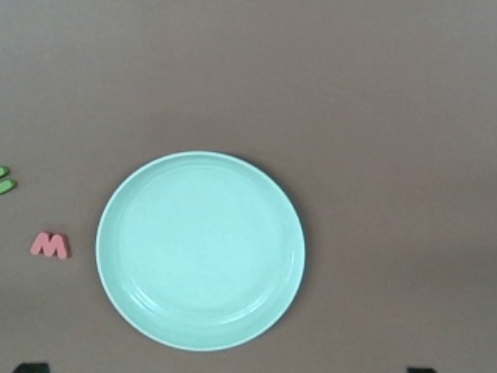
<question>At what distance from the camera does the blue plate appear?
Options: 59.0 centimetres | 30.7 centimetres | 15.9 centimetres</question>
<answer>59.0 centimetres</answer>
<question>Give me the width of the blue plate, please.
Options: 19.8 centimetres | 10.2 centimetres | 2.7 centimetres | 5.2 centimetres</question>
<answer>19.8 centimetres</answer>
